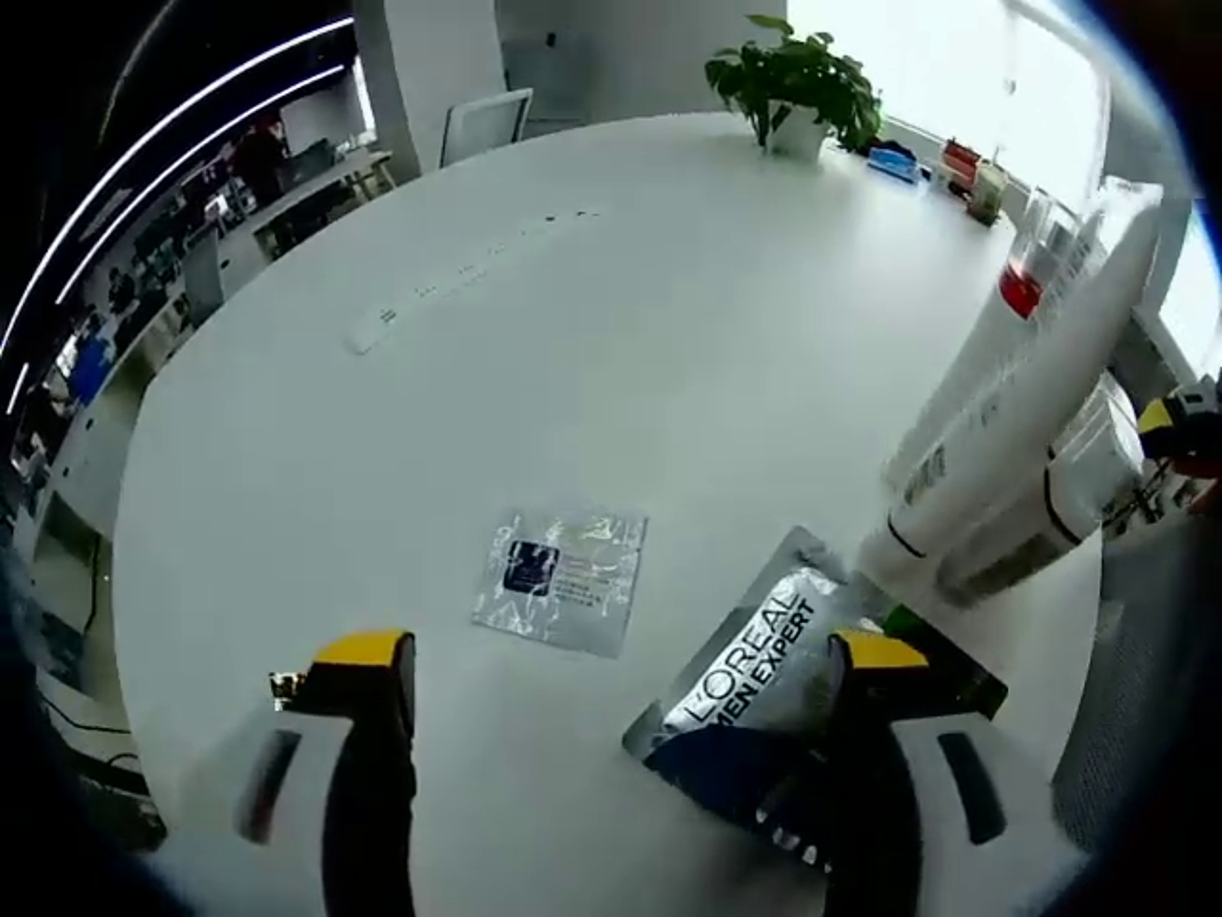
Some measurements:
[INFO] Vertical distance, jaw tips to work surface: 3.4 centimetres.
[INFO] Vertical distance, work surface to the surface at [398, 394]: 0.0 centimetres.
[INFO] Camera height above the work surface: 16.5 centimetres.
